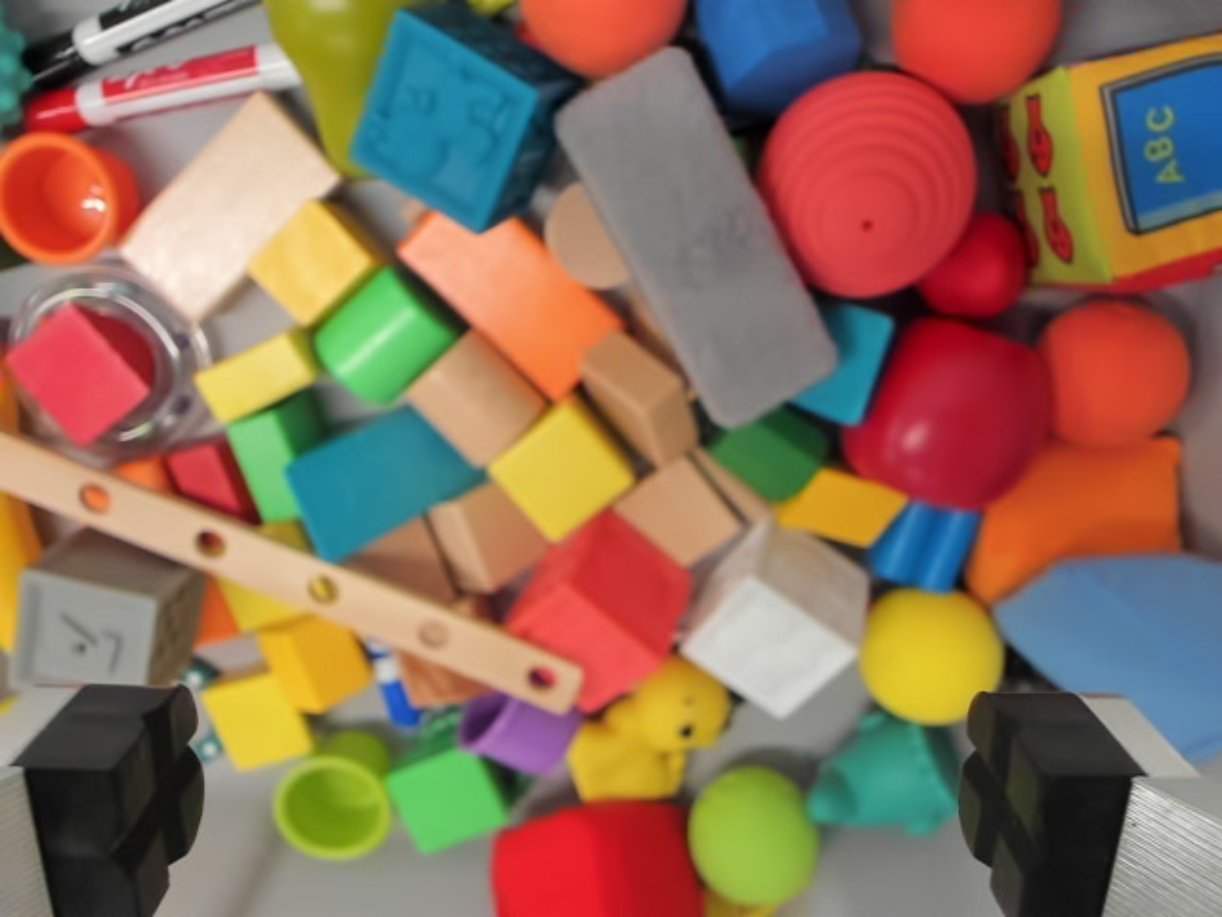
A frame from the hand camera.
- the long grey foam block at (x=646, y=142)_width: 2 in
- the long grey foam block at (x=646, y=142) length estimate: 5 in
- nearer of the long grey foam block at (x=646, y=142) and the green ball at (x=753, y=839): the long grey foam block
